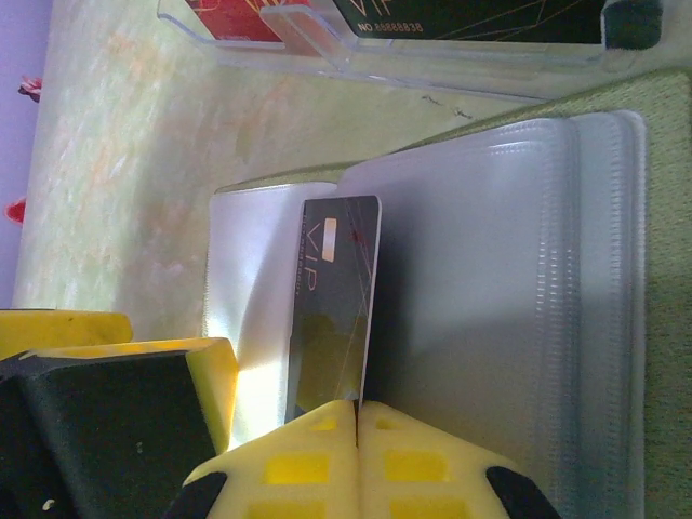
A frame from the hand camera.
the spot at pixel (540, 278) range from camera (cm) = 8.0
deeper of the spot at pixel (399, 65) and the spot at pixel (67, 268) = spot at pixel (67, 268)
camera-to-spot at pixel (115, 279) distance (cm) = 26.1
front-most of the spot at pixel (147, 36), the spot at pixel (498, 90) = spot at pixel (498, 90)
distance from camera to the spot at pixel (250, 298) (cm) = 15.0
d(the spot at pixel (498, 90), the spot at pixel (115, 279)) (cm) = 24.7
